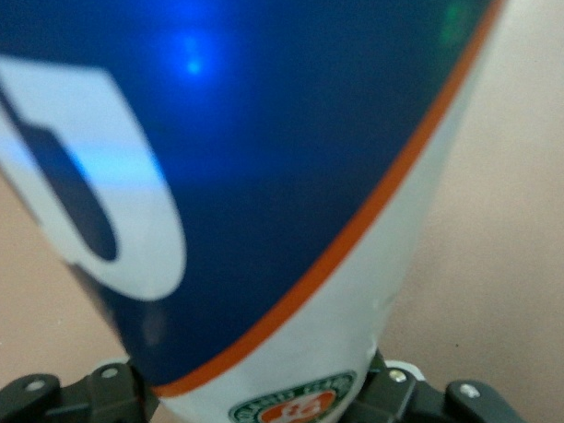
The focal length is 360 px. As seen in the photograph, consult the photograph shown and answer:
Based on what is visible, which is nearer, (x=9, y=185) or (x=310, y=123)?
(x=310, y=123)

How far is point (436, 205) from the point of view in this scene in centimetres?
27.4

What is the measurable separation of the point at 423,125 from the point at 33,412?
7.45 inches

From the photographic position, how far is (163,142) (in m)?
0.06

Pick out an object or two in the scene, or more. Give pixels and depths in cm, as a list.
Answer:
- can [266, 172]: 6.7 cm

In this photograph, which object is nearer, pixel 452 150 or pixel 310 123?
pixel 310 123

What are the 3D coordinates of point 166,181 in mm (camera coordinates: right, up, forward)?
(-21, 5, 65)

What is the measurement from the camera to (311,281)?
0.08 metres

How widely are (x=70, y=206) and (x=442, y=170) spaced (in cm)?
29.4

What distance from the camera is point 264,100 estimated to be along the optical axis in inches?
2.44

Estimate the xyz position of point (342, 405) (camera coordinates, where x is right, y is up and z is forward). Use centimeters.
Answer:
(1.7, -5.4, 9.7)

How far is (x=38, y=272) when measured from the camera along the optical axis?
0.757 feet

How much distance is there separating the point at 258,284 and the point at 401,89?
4.7 cm

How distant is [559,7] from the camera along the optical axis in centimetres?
56.3

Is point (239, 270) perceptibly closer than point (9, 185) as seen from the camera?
Yes

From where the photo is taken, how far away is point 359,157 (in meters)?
0.07

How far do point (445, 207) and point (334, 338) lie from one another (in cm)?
22.3

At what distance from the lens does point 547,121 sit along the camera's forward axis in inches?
13.92
